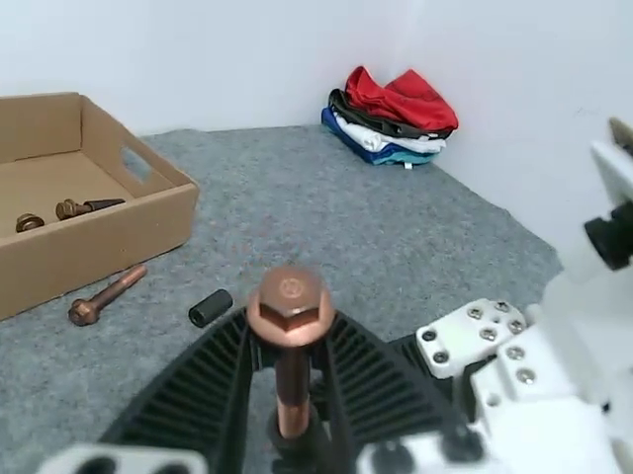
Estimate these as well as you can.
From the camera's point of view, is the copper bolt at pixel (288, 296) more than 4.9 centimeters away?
Yes.
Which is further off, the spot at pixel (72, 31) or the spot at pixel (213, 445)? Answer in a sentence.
The spot at pixel (72, 31) is the farther one.
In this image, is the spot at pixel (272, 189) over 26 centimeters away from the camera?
Yes.
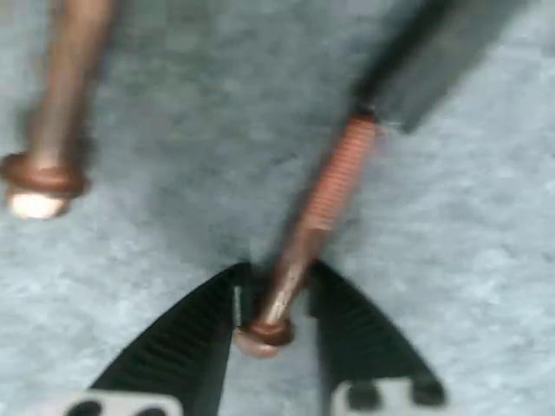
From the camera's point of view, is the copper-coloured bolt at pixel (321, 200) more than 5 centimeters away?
Yes.
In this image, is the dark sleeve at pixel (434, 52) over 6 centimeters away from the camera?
Yes.
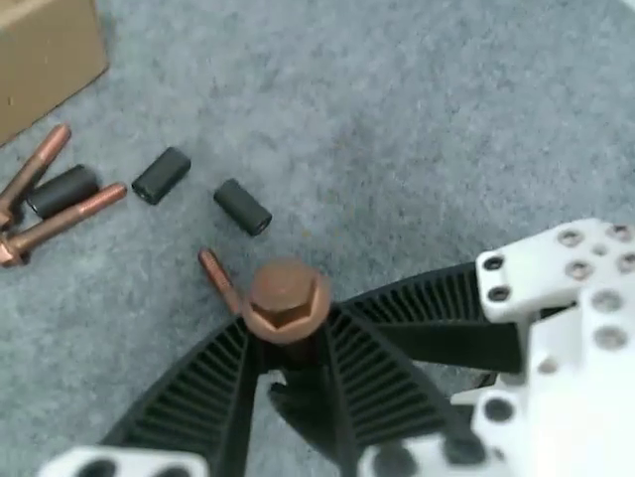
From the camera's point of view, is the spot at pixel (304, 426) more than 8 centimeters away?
Yes.
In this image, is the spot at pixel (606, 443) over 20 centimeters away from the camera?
No.
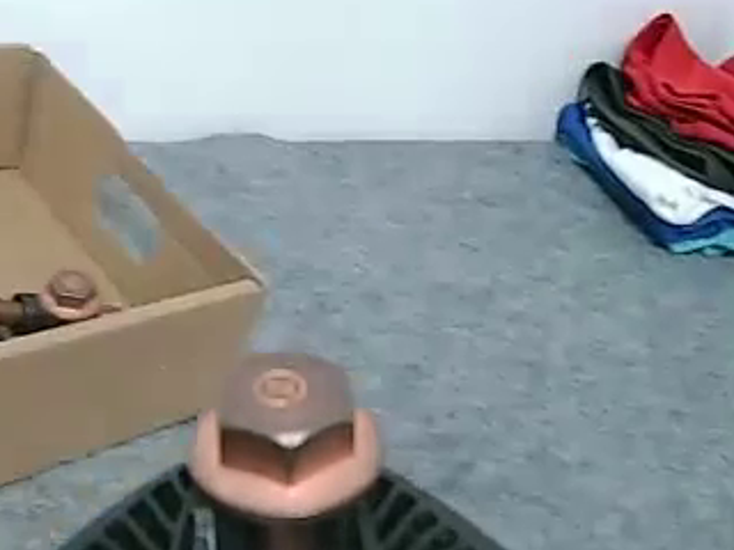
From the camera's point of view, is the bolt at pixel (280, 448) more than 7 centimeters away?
Yes.
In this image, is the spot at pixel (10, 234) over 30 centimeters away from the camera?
Yes.
